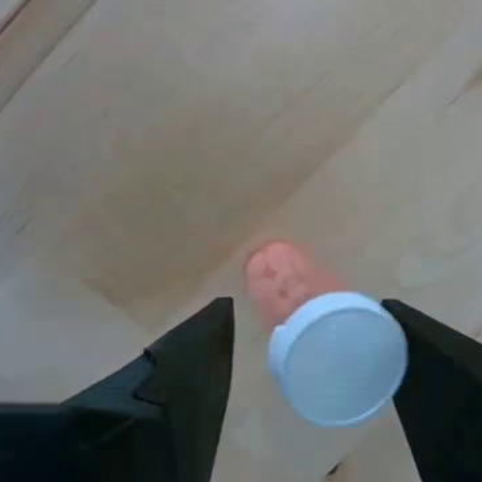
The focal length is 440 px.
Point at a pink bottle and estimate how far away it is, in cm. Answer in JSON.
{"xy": [285, 273], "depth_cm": 14.0}
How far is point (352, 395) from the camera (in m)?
0.082
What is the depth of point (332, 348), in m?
0.078
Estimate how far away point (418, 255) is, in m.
0.158
